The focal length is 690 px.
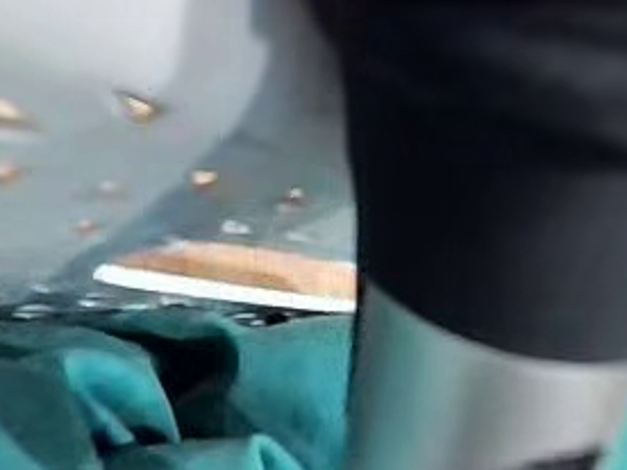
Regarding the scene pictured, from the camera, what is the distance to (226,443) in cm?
11.6

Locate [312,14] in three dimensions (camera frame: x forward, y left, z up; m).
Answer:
(0.061, 0.000, 0.020)

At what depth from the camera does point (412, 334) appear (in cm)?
7.2

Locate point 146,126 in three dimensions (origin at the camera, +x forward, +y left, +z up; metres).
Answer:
(0.069, 0.017, 0.011)

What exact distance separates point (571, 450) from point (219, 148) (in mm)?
49

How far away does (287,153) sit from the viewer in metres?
0.08

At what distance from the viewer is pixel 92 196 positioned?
0.263 feet

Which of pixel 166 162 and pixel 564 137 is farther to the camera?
pixel 166 162

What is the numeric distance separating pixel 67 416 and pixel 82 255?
0.03 metres

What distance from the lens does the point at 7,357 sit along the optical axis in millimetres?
110

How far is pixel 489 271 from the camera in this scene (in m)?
0.06

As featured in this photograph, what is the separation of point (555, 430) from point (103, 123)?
2.17 inches

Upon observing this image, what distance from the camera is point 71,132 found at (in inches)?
2.63

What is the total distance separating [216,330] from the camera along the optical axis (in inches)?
5.35

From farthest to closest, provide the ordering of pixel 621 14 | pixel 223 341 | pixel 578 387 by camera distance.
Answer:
pixel 223 341 > pixel 578 387 > pixel 621 14

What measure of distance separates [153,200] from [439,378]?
3.9cm

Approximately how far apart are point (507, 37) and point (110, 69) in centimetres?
3.4

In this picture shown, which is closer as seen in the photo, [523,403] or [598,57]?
[598,57]

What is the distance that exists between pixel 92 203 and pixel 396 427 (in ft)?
0.14

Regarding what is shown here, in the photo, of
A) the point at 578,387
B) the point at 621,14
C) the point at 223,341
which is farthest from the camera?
the point at 223,341

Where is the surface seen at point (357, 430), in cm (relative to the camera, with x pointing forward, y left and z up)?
(8.6, -0.5, -2.3)

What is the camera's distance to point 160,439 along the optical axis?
0.12 m

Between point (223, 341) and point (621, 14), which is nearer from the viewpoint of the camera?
point (621, 14)
